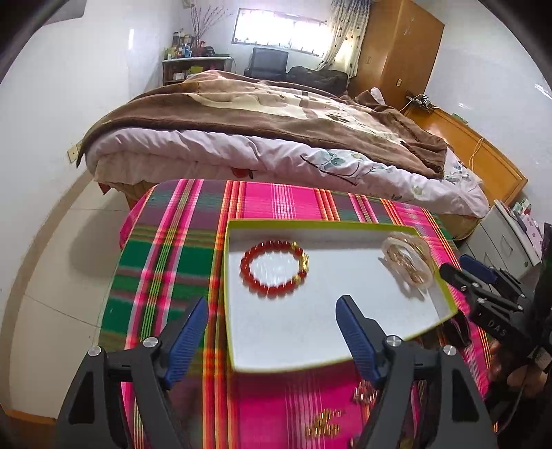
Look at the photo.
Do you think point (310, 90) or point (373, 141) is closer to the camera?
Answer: point (373, 141)
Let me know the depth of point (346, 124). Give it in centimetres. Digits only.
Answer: 91.9
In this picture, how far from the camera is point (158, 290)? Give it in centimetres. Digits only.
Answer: 18.7
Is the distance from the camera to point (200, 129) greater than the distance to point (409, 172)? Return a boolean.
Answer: false
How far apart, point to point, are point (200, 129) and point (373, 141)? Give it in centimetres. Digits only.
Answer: 74.9
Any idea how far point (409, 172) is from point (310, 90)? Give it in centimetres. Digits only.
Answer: 129.0
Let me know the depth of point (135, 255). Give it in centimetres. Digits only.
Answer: 20.5
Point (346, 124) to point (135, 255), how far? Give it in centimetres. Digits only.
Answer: 108.1
